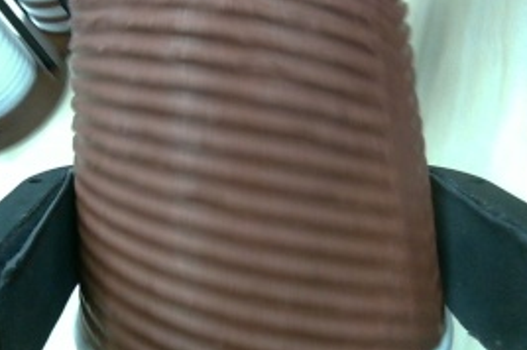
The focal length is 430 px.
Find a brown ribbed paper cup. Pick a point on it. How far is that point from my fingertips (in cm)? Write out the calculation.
Where the fingertips would meet: pixel (252, 182), depth ≈ 11.2 cm
Brown ribbed paper cup: pixel (262, 286), depth ≈ 6.6 cm
Ahead = object depth - fingertip depth = 6.6 - 11.2 = -4.6 cm
Right of the fingertips ≈ -0.3 cm
Down from the fingertips ≈ 1.3 cm
Distance = √(ahead² + right² + down²) = √((-4.6)² + (-0.3)² + 1.3²) = 4.8 cm
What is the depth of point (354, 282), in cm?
6.9
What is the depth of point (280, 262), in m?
0.066
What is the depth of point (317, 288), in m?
0.067
